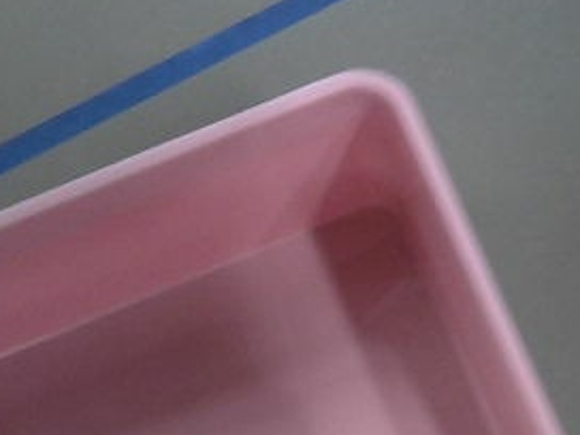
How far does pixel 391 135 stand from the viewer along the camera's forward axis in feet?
0.877

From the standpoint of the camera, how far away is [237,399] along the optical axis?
0.334 meters

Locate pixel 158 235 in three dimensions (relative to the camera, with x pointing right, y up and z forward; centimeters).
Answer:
(-3.8, -0.6, 29.9)

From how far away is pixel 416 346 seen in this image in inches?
12.96

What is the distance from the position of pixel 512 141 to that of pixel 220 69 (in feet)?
0.352

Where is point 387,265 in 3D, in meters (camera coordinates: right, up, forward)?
(0.033, -0.016, 0.335)

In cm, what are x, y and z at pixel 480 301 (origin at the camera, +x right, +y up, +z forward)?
(5.2, -2.3, 26.3)

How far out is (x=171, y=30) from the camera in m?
0.367

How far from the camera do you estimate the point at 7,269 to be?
0.280 m

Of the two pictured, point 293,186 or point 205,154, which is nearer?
point 205,154

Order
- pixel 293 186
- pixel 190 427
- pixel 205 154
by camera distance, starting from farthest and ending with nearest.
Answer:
pixel 190 427
pixel 293 186
pixel 205 154

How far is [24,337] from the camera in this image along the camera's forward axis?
0.340 meters

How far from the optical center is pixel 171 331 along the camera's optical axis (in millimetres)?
342

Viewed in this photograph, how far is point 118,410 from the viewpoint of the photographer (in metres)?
0.339

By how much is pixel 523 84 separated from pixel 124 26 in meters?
0.145

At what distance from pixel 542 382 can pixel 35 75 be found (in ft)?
0.689

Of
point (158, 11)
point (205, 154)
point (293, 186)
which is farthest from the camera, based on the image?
point (158, 11)

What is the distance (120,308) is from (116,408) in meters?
0.034

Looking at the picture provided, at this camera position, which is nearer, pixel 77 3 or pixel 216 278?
pixel 216 278

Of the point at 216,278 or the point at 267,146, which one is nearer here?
the point at 267,146

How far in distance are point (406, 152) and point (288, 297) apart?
0.318 feet

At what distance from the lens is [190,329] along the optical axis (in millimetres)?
341

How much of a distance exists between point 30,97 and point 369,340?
0.150m
